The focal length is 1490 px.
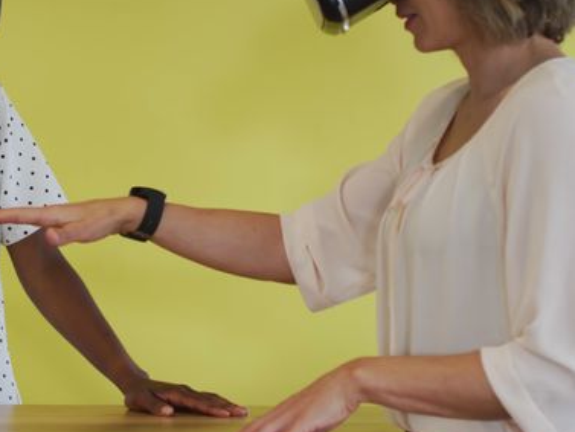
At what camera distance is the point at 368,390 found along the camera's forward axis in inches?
60.7

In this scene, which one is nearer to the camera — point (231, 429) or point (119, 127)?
point (231, 429)

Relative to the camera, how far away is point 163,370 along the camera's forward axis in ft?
10.7

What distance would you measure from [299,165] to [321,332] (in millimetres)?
366

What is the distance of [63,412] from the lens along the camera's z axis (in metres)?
1.97

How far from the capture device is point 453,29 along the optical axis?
165cm

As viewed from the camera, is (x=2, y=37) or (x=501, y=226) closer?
(x=501, y=226)

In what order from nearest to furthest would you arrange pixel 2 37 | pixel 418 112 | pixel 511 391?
pixel 511 391 → pixel 418 112 → pixel 2 37

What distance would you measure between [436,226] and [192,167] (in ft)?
5.50

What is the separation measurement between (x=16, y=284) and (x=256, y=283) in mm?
527

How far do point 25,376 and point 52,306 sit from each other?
1.10m

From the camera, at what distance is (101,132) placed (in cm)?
321

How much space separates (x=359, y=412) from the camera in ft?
10.1

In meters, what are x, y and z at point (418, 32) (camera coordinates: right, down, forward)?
(0.15, -0.20, 1.67)

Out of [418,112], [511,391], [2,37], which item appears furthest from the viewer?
[2,37]

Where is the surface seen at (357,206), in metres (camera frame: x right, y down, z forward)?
(0.09, -0.01, 1.92)

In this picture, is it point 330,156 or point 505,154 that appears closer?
point 505,154

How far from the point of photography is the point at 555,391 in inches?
58.8

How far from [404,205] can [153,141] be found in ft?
5.30

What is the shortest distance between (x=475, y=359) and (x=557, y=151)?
0.22 metres

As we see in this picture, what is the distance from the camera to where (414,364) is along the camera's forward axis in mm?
1538

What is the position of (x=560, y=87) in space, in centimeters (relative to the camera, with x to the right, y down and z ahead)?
(27, -13, 151)

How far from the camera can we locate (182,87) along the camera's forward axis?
3.21 meters
